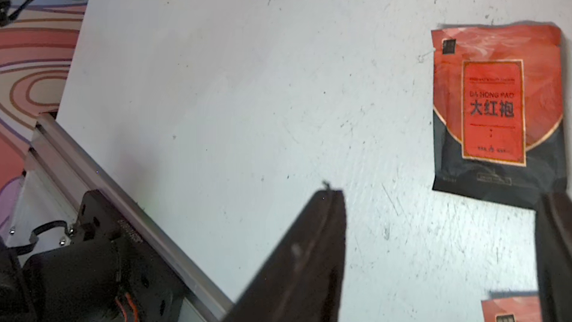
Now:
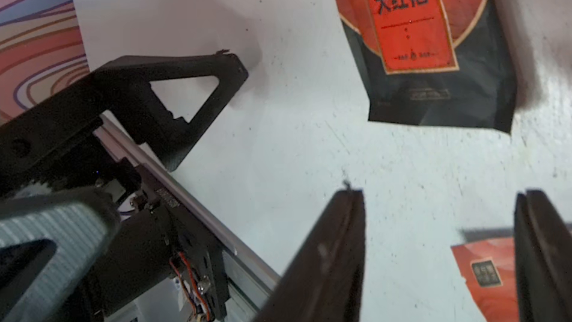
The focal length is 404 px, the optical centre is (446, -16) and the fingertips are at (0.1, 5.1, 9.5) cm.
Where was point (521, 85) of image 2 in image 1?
[567, 186]
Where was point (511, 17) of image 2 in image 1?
[568, 141]
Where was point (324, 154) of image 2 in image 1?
[370, 213]
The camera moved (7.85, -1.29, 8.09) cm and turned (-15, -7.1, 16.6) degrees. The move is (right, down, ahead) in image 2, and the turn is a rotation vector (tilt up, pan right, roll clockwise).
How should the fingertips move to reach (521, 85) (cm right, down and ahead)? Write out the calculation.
Same point in image 1: (567, 186)
Lens distortion: small
With the camera's turn undone = (567, 186) rotated by (15, 7.1, -16.6) degrees = (649, 27)
Parallax in x = 649 - 521 = 128 px
Pixels from centre = 649 - 446 = 203 px
Depth = (focal length * move right - pixels from centre * move ahead) / parallax = (404 * 7.85 - 203 * 8.09) / 128 = (3171.4 - 1642.27) / 128 = 1529.13 / 128 = 11.9 cm
Right of the camera: about 2.2 cm
Down from the camera: about 2.8 cm
From the fingertips = (right, down, depth) - fingertips = (2.2, 2.8, 11.9) - (0.1, 5.1, 9.5) = (2.1, -2.3, 2.4) cm
Between the fingers? no
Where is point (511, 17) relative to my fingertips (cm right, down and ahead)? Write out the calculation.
Same point in image 1: (568, 141)
Lens distortion: small
With the camera's turn undone = (568, 141) rotated by (15, 7.1, -16.6) degrees = (642, -13)
Parallax in x = 642 - 511 = 131 px
Pixels from centre = 642 - 446 = 196 px
Depth = (focal length * move right - pixels from centre * move ahead) / parallax = (404 * 7.85 - 196 * 8.09) / 131 = (3171.4 - 1585.64) / 131 = 1585.76 / 131 = 12.1 cm
Right of the camera = (x - centre x) * depth / focal length = (511 - 446) * 12.1 / 404 = 1.9 cm
Down from the camera = (y - centre y) * depth / focal length = (17 - (-16)) * 12.1 / 404 = 1.0 cm
From the fingertips = (right, down, depth) - fingertips = (1.9, 1.0, 12.1) - (0.1, 5.1, 9.5) = (1.8, -4.1, 2.6) cm
Between the fingers? no
